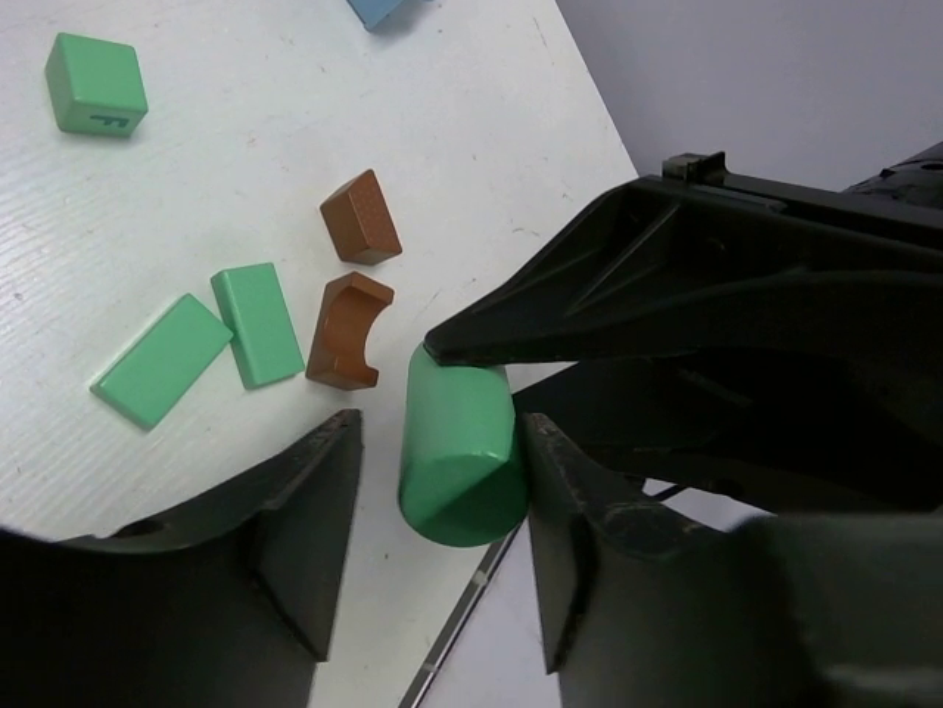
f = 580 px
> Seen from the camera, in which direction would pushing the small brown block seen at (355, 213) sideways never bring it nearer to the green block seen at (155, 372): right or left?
Right.
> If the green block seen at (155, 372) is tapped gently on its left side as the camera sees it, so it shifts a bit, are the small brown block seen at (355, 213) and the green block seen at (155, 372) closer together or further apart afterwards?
Closer together.
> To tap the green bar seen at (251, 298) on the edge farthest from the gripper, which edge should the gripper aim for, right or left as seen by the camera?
Left.
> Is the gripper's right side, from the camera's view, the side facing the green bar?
No.
